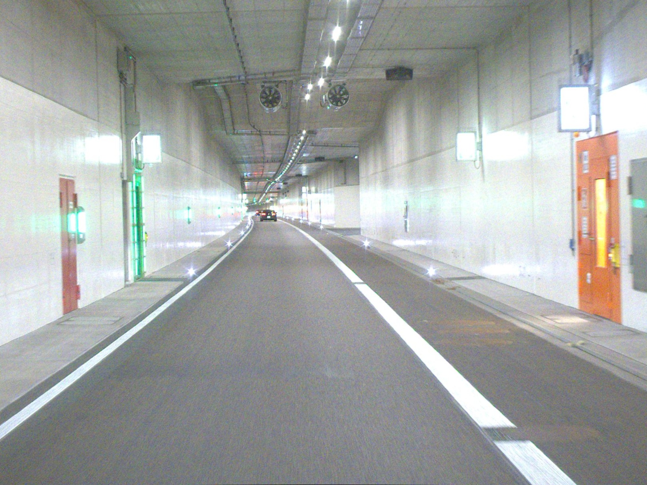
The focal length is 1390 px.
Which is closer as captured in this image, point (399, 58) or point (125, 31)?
point (125, 31)

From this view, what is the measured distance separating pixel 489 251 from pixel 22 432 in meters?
22.2

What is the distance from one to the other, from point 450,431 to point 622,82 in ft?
30.5

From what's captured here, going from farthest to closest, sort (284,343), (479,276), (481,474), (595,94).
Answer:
(479,276)
(595,94)
(284,343)
(481,474)

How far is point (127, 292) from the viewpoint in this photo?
24.6m

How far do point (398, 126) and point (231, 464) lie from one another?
48.5 metres

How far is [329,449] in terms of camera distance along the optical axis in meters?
8.91

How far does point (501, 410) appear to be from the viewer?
35.2 feet

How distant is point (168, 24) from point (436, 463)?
17.8 m

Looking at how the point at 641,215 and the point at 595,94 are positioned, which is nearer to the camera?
the point at 641,215

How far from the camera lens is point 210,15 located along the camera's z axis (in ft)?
79.3

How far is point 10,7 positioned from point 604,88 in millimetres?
7977

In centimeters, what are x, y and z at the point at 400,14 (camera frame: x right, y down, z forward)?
(138, -404, 2469)

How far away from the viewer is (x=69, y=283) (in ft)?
63.1

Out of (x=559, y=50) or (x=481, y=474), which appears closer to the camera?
(x=481, y=474)

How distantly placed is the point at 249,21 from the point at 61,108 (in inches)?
272

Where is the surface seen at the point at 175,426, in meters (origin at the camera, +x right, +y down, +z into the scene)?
(-1.05, 1.29, 9.80)

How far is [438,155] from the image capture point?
4149 centimetres

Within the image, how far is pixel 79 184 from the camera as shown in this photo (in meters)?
20.3

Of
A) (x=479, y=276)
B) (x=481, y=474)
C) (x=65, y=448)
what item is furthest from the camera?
(x=479, y=276)

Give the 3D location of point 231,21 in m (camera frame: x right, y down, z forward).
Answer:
(-1.67, -3.98, 25.03)

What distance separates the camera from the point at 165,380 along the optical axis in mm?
12608

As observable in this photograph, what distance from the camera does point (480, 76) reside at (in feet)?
104
